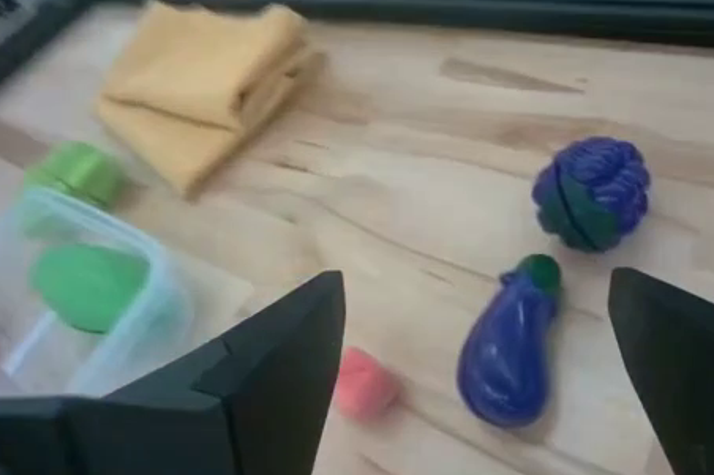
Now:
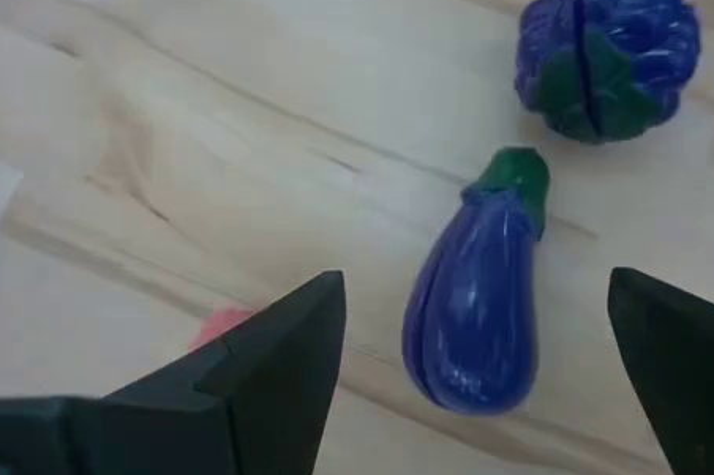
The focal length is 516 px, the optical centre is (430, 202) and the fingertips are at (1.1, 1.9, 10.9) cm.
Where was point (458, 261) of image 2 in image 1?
[489, 323]
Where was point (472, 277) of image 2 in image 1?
[499, 329]
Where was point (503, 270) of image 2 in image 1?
[520, 327]
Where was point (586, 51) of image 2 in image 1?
[563, 188]
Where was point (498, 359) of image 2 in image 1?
[520, 383]
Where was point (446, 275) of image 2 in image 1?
[484, 331]
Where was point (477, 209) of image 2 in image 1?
[505, 290]
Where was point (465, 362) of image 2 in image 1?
[495, 384]
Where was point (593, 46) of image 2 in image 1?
[567, 185]
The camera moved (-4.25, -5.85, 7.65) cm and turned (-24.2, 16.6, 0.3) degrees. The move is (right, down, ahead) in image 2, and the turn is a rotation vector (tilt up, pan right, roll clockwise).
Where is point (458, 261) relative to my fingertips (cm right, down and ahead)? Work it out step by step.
Match in image 1: (489, 323)
Lens distortion: small
Without the rotation = (489, 323) rotated by (24.2, -16.6, -0.3) degrees = (336, 100)
Parallax in y = 100 − 261 = -161 px
Pixels from centre = 100 − 202 = -102 px
Depth = (focal length × move down − pixels from centre × move ahead) ÷ parallax = (516 × (-5.85) − (-102) × 7.65) ÷ (-161) = (-3018.6 − (-780.3)) ÷ (-161) = -2238.3 ÷ (-161) = 13.9 cm
Right of the camera = (x − centre x) × depth ÷ focal length = (458 − 430) × 13.9 ÷ 516 = 0.8 cm
Down from the camera = (y − centre y) × depth ÷ focal length = (261 − 202) × 13.9 ÷ 516 = 1.6 cm
Offset = (right, down, depth) − fingertips = (0.8, 1.6, 13.9) − (1.1, 1.9, 10.9) = (-0.3, -0.3, 3.0) cm
If I closed now, would that point be between the fingertips? no
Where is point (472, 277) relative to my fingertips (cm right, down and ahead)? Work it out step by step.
Match in image 1: (499, 329)
Lens distortion: small
Without the rotation = (499, 329) rotated by (24.2, -16.6, -0.3) degrees = (346, 106)
Parallax in y = 106 − 277 = -171 px
Pixels from centre = 106 − 202 = -96 px
Depth = (focal length × move down − pixels from centre × move ahead) ÷ parallax = (516 × (-5.85) − (-96) × 7.65) ÷ (-171) = (-3018.6 − (-734.4)) ÷ (-171) = -2284.2 ÷ (-171) = 13.4 cm
Right of the camera = (x − centre x) × depth ÷ focal length = (472 − 430) × 13.4 ÷ 516 = 1.1 cm
Down from the camera = (y − centre y) × depth ÷ focal length = (277 − 202) × 13.4 ÷ 516 = 1.9 cm
Offset = (right, down, depth) − fingertips = (1.1, 1.9, 13.4) − (1.1, 1.9, 10.9) = (0.0, 0.0, 2.5) cm
If I closed now, would that point be between the fingertips? no
